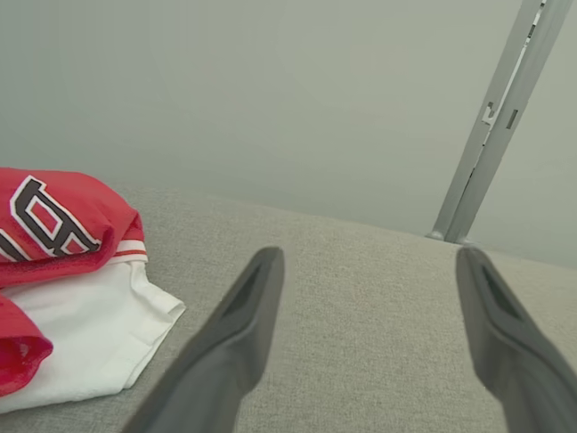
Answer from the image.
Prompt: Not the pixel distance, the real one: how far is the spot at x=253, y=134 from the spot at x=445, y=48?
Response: 0.341 metres

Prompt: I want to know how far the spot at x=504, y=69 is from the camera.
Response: 0.678 metres

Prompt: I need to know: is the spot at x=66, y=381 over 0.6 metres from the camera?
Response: no

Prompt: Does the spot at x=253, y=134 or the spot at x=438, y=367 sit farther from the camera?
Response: the spot at x=253, y=134

